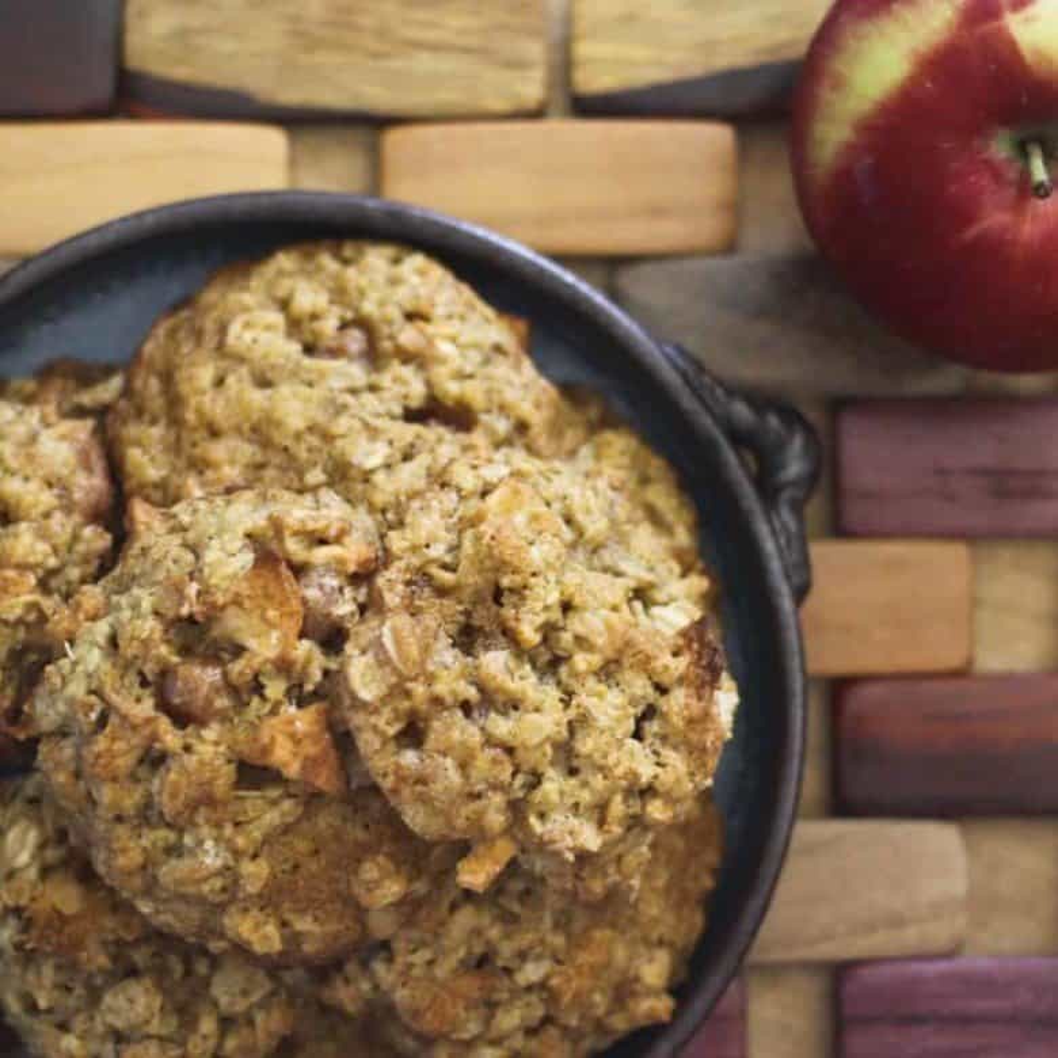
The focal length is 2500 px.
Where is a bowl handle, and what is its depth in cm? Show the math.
Position in the image: (769, 456)
Opposite edges: (669, 342), (810, 586)
Apparent size = √((810 − 669)² + (586 − 342)²) = 282 px
Actual size ≈ 5.2 cm
Distance = focal length × actual size / apparent size = 2500 × 5.2 / 282 = 46.1 cm
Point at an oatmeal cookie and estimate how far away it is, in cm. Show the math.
Position in the image: (330, 377)
Opposite edges: (118, 402), (529, 361)
Apparent size = √((529 − 118)² + (402 − 361)²) = 413 px
Actual size ≈ 7.1 cm
Distance = focal length × actual size / apparent size = 2500 × 7.1 / 413 = 43.0 cm
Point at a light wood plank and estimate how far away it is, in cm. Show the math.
Position in the image: (574, 181)
Opposite edges: (381, 164), (734, 194)
Apparent size = √((734 − 381)² + (194 − 164)²) = 354 px
Actual size ≈ 6.9 cm
Distance = focal length × actual size / apparent size = 2500 × 6.9 / 354 = 48.7 cm
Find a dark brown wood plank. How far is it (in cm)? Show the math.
Position in the image: (777, 326)
Opposite edges: (617, 274), (965, 385)
Apparent size = √((965 − 617)² + (385 − 274)²) = 365 px
Actual size ≈ 7.1 cm
Distance = focal length × actual size / apparent size = 2500 × 7.1 / 365 = 48.6 cm
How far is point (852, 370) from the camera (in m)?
0.490
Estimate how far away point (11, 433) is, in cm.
42.9
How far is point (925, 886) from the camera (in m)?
0.494
